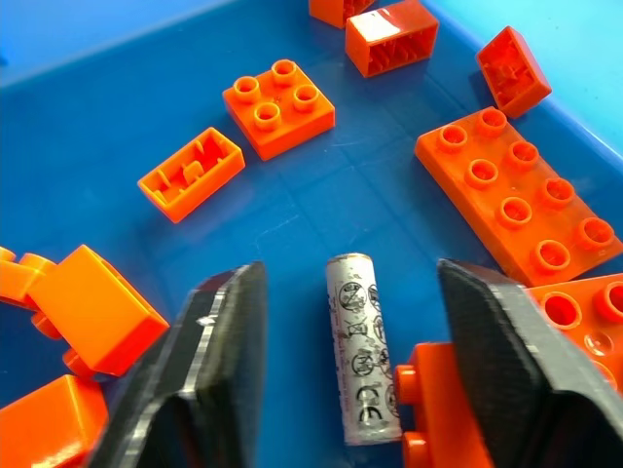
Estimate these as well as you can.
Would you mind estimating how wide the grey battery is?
0.5 in
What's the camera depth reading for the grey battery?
3.4 in
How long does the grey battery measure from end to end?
1.8 in
